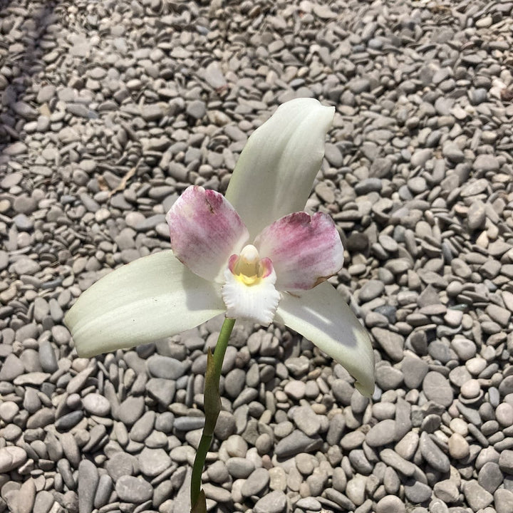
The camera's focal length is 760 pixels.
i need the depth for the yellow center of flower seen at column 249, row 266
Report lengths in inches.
11.6 inches
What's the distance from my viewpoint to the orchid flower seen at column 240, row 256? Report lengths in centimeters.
29.5 centimeters
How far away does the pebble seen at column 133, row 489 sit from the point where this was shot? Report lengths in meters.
0.372 meters
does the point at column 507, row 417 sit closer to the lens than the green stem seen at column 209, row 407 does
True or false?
False
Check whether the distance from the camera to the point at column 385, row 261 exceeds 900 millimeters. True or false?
False
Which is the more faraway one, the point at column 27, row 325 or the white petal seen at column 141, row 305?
The point at column 27, row 325
